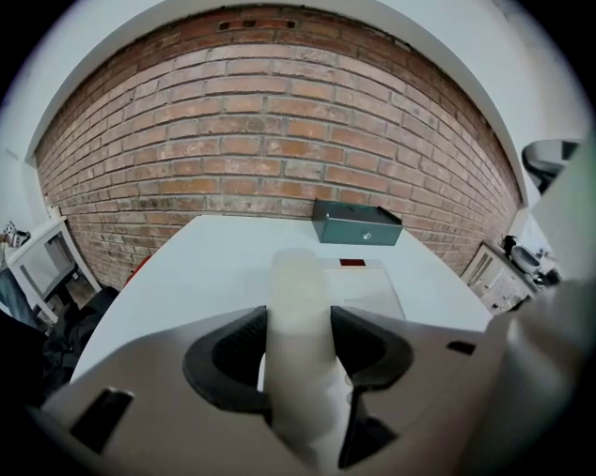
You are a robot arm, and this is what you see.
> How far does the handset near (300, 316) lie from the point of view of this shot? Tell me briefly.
Seen from the camera, the handset near (300, 316) lies at a depth of 3.5 inches.
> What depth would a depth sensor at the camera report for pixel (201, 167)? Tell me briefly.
From the viewpoint of this photo, pixel (201, 167) is 14.0 inches away.
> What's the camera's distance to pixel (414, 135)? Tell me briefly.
The distance between the lens and pixel (414, 135) is 13.5 inches.
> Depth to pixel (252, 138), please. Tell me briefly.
The distance between the lens and pixel (252, 138) is 13.2 inches.
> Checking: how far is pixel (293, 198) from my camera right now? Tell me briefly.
From the viewpoint of this photo, pixel (293, 198) is 17.2 inches away.
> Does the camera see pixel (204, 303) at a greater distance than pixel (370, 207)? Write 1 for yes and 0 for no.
0
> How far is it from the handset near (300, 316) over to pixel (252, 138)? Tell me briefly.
The distance separating the handset near (300, 316) and pixel (252, 138) is roughly 17.0 inches.
